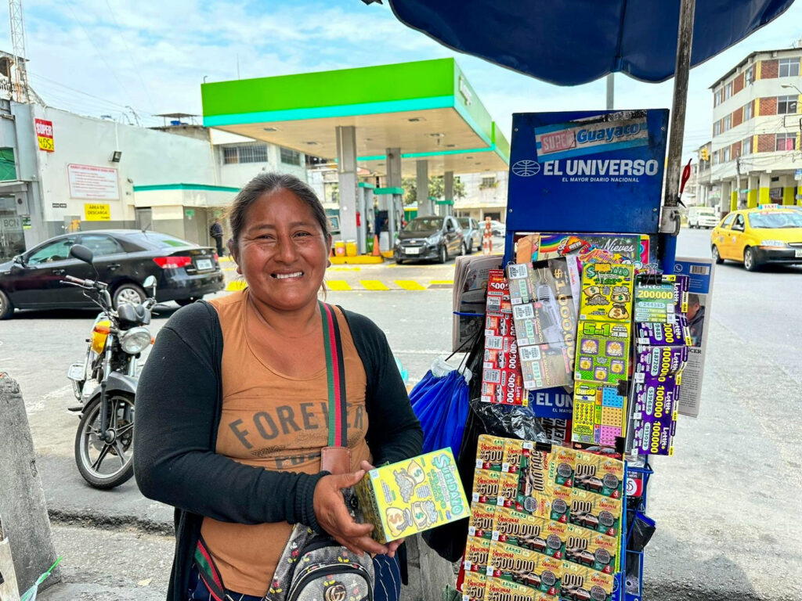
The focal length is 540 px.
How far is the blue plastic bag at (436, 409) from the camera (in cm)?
212.5
